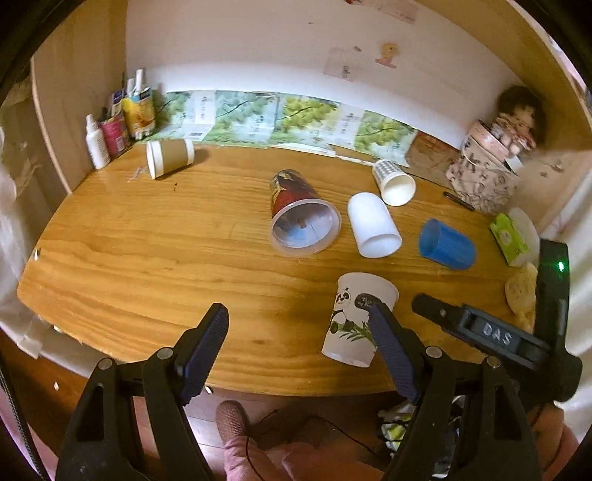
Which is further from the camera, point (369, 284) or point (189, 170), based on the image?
point (189, 170)

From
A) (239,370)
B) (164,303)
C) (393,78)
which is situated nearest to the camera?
(239,370)

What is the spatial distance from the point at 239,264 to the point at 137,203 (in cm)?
22.4

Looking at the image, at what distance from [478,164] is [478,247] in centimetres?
22.4

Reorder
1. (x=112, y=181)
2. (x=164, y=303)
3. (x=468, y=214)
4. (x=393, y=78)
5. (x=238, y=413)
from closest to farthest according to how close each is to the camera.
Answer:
1. (x=164, y=303)
2. (x=112, y=181)
3. (x=393, y=78)
4. (x=468, y=214)
5. (x=238, y=413)

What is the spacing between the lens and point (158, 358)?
6.8cm

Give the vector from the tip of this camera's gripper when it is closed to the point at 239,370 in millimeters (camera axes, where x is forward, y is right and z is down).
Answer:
(78, -60, 94)

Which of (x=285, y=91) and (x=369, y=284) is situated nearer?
(x=369, y=284)

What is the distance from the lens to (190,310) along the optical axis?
0.235 metres

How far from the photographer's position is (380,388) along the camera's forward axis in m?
0.215

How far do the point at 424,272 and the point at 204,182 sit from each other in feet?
1.332

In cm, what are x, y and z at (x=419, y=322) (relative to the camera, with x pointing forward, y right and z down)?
(27.4, 17.2, 10.5)

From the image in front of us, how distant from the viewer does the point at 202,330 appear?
8.9 centimetres

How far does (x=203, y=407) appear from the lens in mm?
697

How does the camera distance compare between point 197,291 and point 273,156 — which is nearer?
point 197,291

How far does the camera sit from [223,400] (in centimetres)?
73.3

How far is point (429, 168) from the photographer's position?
1.863ft

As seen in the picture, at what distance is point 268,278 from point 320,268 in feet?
0.234

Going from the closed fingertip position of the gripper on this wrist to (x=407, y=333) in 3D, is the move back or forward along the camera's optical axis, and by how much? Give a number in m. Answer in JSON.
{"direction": "back", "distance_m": 0.046}

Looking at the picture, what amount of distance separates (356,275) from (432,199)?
38.4 centimetres

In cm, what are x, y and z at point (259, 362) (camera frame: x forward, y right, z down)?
(21.8, -4.0, 12.2)

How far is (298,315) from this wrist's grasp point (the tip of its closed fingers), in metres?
0.135

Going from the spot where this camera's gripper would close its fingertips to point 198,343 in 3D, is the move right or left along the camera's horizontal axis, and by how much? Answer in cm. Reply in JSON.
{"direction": "left", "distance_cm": 4.0}

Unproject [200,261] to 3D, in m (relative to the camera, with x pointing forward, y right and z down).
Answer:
(0.276, -0.124, 0.019)

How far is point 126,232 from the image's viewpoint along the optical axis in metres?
0.277

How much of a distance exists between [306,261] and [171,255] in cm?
18.5

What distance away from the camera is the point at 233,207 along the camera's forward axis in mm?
340
